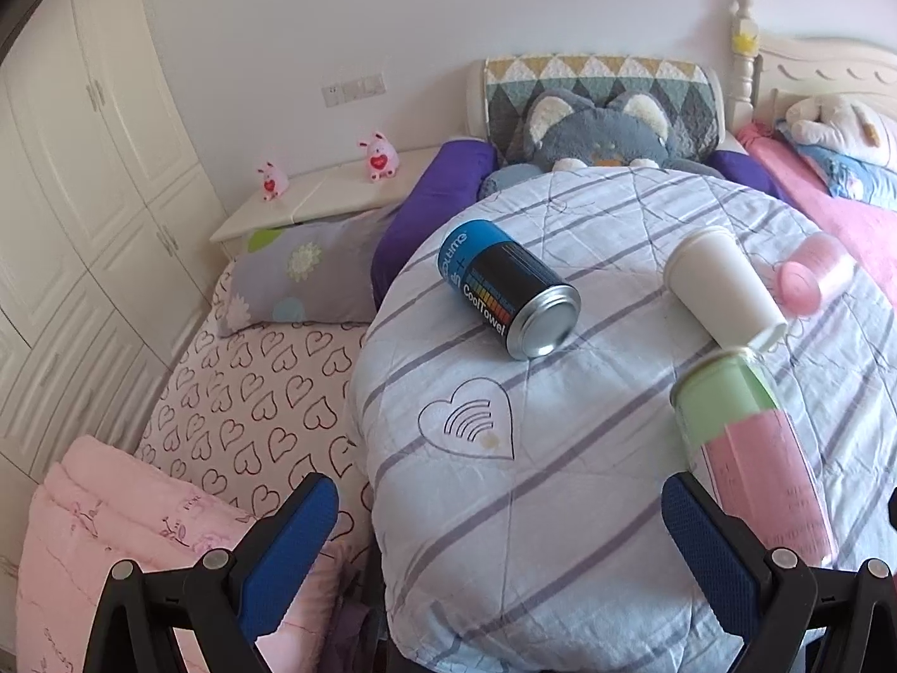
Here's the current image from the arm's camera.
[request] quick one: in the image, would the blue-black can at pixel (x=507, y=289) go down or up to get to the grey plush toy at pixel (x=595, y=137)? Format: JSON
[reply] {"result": "up"}
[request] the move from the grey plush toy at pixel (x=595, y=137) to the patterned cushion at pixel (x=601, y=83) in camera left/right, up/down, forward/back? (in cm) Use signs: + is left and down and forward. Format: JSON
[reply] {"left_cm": -4.6, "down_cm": -21.3, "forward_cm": 2.1}
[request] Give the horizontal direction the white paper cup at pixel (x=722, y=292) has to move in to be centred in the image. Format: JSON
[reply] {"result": "left"}
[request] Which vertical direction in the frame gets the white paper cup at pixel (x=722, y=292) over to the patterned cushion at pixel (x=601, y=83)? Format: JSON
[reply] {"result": "up"}
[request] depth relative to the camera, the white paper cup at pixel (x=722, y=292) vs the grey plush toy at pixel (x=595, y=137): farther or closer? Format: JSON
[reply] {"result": "closer"}
